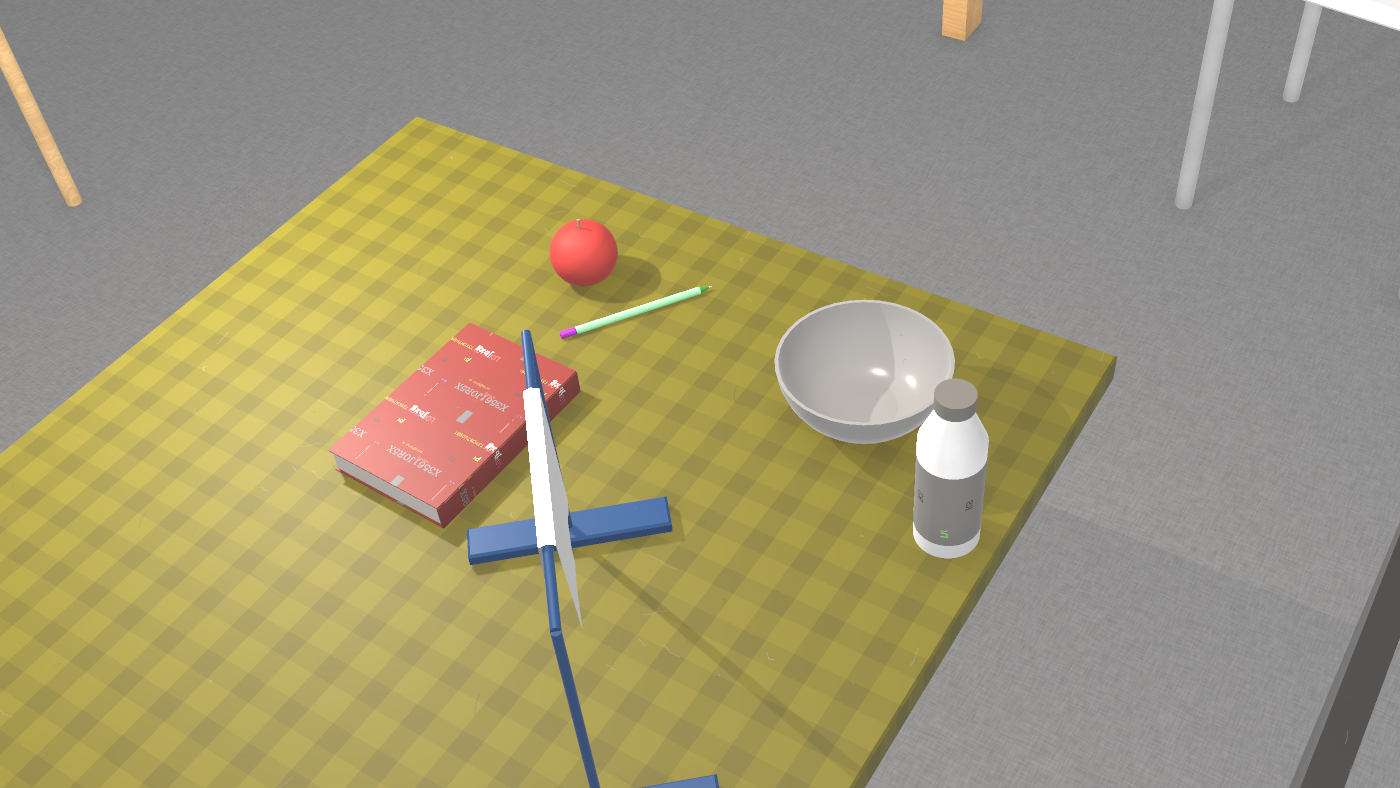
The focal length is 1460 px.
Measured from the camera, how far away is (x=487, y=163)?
4.955 feet

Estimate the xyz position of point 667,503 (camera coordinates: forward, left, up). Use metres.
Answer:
(1.156, 0.026, -0.087)

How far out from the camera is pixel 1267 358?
2180 mm

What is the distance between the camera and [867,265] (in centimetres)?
239.6

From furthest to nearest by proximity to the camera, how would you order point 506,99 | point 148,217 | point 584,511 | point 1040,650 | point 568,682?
point 506,99 > point 148,217 > point 1040,650 > point 584,511 > point 568,682

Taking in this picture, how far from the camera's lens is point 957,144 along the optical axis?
8.550 ft

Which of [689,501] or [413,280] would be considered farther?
[413,280]

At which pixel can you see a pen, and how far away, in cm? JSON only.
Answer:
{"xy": [632, 312], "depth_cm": 132.4}

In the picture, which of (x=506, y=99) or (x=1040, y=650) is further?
(x=506, y=99)

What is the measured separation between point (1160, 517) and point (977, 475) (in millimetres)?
1035

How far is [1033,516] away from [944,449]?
1022 millimetres

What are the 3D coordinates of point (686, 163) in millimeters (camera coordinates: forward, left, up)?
(2628, 24, 414)

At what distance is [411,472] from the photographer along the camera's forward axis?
1.181 meters

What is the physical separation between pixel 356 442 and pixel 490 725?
29.3 centimetres

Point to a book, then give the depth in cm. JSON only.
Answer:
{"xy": [450, 425], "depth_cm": 121.5}

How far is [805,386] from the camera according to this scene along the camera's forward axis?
1.228 m

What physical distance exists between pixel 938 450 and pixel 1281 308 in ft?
4.687

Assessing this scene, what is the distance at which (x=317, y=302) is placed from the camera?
1.376 m

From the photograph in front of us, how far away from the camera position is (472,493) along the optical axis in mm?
1184
